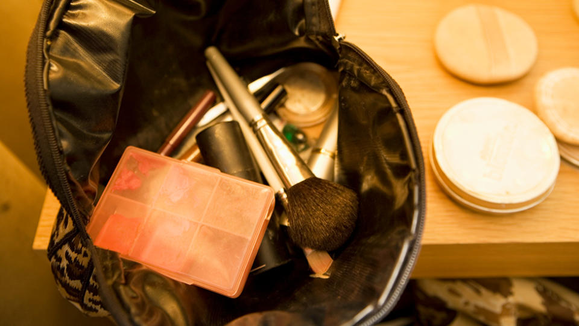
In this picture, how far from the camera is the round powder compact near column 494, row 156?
approximately 33.0 centimeters
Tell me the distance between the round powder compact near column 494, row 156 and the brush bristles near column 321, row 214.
approximately 12.0 centimeters
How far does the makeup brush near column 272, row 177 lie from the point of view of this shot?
approximately 35.6 centimeters
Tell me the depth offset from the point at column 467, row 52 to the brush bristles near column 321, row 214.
approximately -5.2 centimeters
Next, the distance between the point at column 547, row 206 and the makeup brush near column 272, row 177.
approximately 18.1 centimeters
